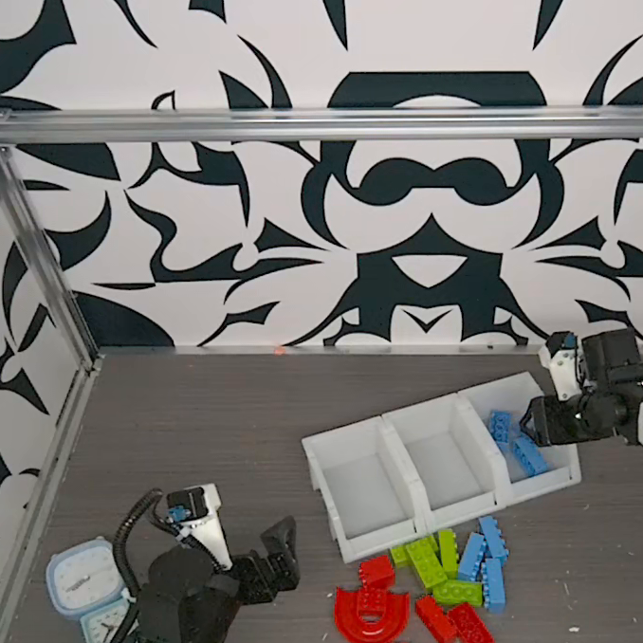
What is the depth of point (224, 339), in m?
1.275
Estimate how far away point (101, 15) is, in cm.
86.4
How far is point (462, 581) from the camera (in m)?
0.952
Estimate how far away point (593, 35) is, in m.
0.883
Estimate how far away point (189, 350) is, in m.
1.284
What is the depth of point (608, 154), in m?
1.009
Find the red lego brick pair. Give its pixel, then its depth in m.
(461, 623), 0.912 m
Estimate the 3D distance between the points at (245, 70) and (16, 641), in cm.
79.1
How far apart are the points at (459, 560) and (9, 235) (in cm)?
81.0
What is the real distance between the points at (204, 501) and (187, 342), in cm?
61.3
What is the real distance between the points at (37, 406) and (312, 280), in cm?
48.2
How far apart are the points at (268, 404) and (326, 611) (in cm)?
41.0
